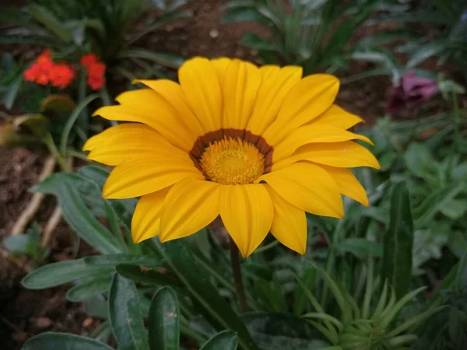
Q: Find the depth of the dark ring on flower center at <235, 136>. (Unit: cm) Return JSON.
A: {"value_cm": 21.4}
Q: Where along the depth axis is pixel <116, 141>, counting from the camera, in cm? Return JSON.
A: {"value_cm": 18.7}
Q: Camera-to-pixel <44, 281> range, in cm? Return JSON.
A: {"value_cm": 21.3}
Q: how far between the yellow flower at <231, 153> and the dark ring on flower center at <235, 136>
(Unit: cm) Return JSON.
A: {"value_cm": 0.8}
